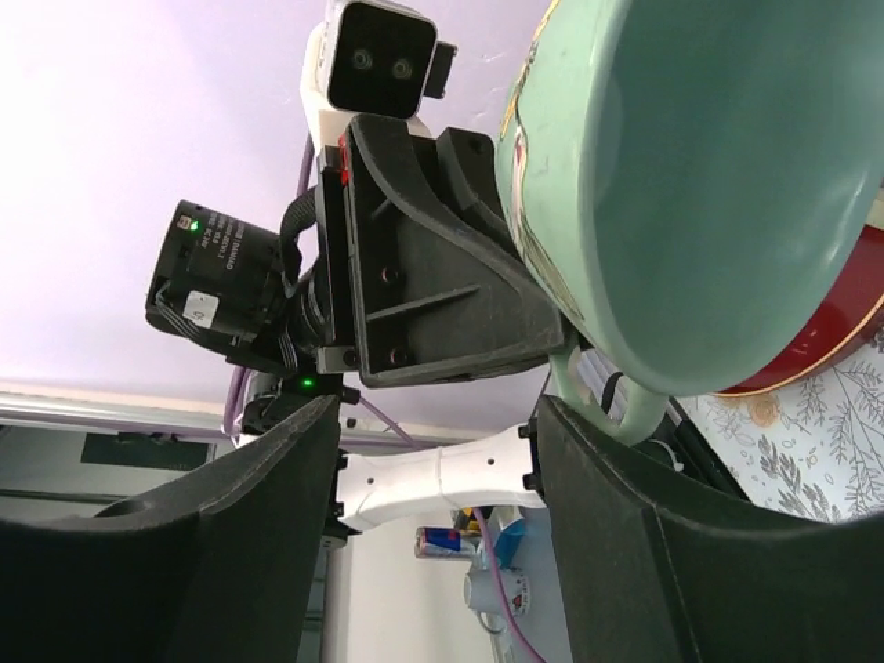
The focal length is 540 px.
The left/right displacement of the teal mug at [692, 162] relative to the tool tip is 6.0 cm to the right.
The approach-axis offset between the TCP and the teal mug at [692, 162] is 3.1 cm.
